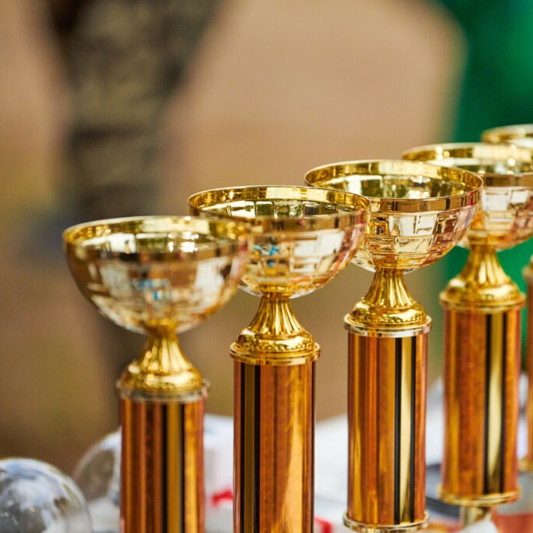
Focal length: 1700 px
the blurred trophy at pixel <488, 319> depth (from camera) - 46 inches
